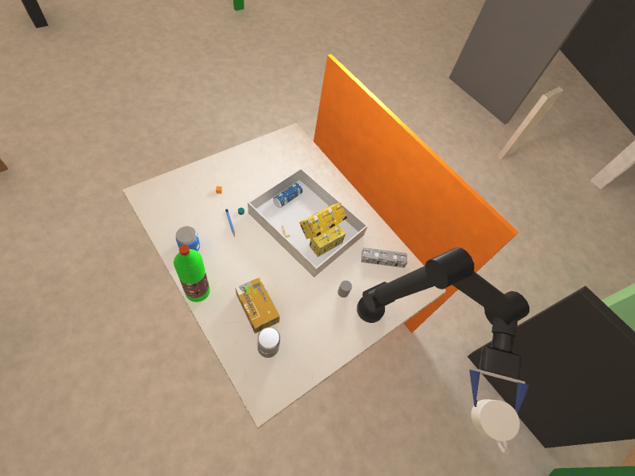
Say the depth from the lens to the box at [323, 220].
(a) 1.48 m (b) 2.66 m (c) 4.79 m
a
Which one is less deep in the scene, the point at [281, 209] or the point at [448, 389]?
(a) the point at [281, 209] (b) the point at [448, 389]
a
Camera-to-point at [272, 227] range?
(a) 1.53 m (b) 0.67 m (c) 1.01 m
a
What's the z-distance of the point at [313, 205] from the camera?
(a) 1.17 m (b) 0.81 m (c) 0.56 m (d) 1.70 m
d
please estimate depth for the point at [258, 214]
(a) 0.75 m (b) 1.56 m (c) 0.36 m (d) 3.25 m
b
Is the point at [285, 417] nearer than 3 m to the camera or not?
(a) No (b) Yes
b
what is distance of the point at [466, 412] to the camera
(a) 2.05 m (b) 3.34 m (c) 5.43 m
a
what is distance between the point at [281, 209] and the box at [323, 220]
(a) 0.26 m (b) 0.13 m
a
